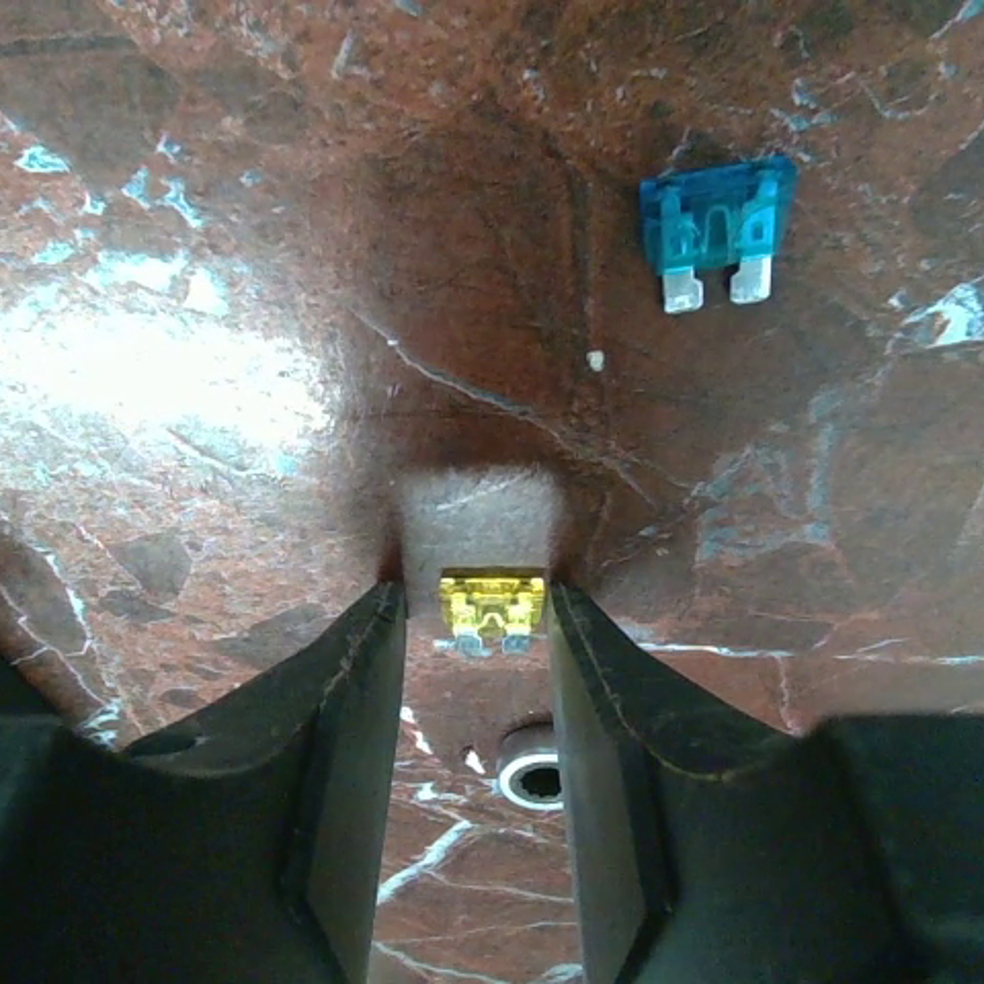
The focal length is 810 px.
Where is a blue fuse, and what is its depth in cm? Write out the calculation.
Location: (718, 216)
Opposite edges: (644, 245), (786, 226)
Apparent span = √((786 - 644)² + (245 - 226)²) = 143 px
Real span ≈ 1.8 cm
Depth = focal length × real span / apparent span = 810 × 1.8 / 143 = 10.2 cm
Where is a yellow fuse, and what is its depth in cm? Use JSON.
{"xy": [497, 603], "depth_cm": 14.6}
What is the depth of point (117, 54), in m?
0.094
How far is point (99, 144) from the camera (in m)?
0.101
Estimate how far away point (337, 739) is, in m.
0.084
